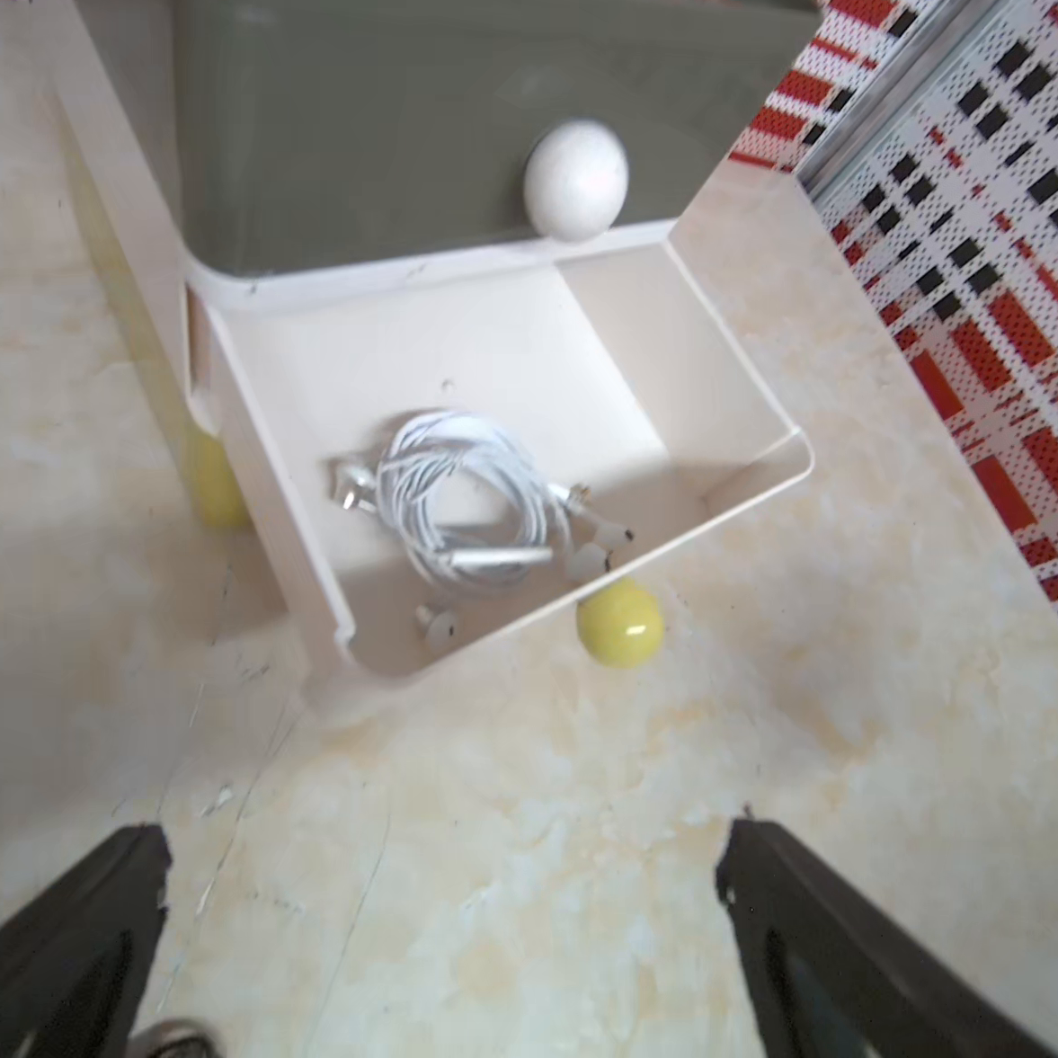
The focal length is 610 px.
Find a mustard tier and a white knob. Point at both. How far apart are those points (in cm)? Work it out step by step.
Mustard tier: pixel (216, 484), depth ~ 23.8 cm
White knob: pixel (575, 180), depth ~ 16.2 cm
Difference across the image ~ 14.4 cm
Depth difference = 23.8 - 16.2 = 7.6 cm
Total distance = sqrt(difference across the image**2 + depth difference**2) = sqrt(14.4**2 + 7.6**2) = 16.3 cm
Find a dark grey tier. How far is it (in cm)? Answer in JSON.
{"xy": [413, 102], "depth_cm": 13.9}
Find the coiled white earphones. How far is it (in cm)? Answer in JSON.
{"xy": [454, 488], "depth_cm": 23.4}
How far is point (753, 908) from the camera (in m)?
0.09
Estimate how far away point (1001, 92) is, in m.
0.55
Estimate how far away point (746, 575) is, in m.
0.38
